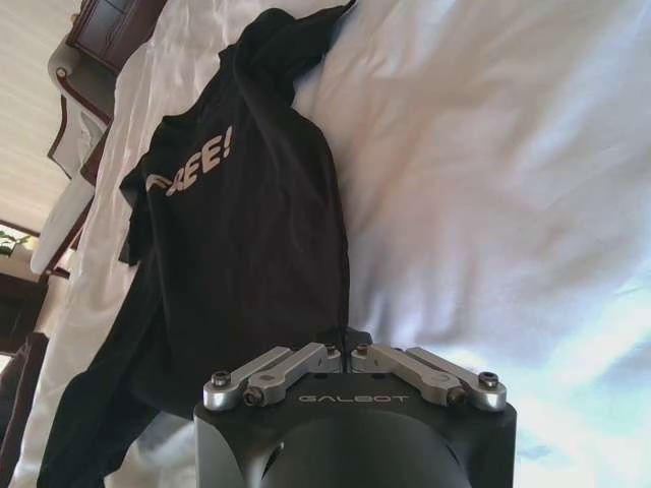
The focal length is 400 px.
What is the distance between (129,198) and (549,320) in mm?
600

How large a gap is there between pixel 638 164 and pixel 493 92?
0.096 m

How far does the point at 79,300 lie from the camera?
2.187 ft

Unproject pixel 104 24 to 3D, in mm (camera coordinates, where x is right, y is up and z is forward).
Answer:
(-1425, 1470, 2595)

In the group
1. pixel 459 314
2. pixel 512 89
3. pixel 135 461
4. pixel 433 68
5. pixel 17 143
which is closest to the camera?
pixel 459 314

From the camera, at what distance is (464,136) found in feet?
0.820

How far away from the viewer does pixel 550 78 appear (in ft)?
0.734

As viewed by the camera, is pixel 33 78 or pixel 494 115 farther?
pixel 33 78

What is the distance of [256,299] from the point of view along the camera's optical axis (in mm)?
339

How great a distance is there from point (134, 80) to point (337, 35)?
1.104m

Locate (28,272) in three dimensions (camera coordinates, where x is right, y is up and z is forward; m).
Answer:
(-3.347, -0.291, 4.527)

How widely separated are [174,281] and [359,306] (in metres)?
0.248

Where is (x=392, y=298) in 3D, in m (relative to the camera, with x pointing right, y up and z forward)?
(0.044, -0.031, 0.246)

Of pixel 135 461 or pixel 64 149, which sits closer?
pixel 135 461

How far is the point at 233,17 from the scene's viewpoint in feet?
2.203

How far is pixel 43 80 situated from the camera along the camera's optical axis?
122.50 inches

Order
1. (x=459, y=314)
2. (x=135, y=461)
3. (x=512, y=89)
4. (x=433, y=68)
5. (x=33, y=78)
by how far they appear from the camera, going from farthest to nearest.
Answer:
1. (x=33, y=78)
2. (x=135, y=461)
3. (x=433, y=68)
4. (x=512, y=89)
5. (x=459, y=314)

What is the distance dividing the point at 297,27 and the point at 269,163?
0.504ft

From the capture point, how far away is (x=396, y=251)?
254 mm

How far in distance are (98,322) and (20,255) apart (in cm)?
537.6

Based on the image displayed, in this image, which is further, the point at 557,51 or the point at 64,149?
the point at 64,149

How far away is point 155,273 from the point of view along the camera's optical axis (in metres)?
0.476

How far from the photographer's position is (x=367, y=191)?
289 mm
